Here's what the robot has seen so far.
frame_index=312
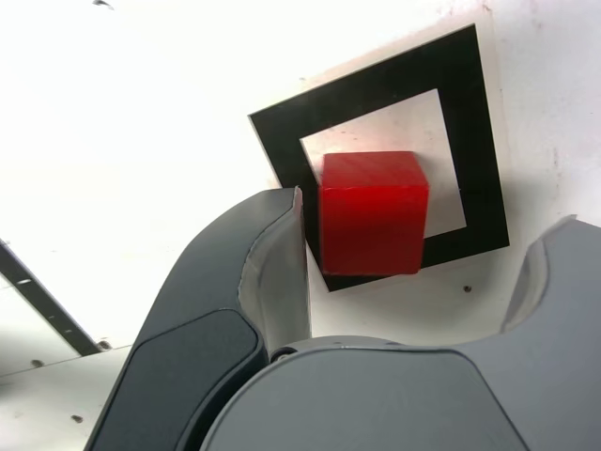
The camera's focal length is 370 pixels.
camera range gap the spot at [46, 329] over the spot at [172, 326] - 7.0 in
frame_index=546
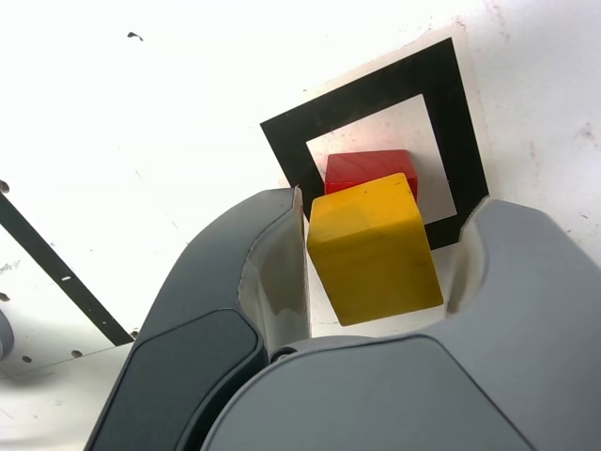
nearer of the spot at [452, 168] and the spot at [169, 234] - The spot at [452, 168]
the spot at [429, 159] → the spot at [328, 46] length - 3.0 in
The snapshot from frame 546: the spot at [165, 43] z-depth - 6.9 in
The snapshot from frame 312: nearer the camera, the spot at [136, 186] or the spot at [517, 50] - The spot at [517, 50]
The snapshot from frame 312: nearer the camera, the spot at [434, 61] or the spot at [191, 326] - The spot at [191, 326]
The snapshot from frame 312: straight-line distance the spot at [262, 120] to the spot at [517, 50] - 4.2 in
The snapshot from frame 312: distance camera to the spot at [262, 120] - 6.5 in
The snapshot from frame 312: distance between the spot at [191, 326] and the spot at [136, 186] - 5.4 in
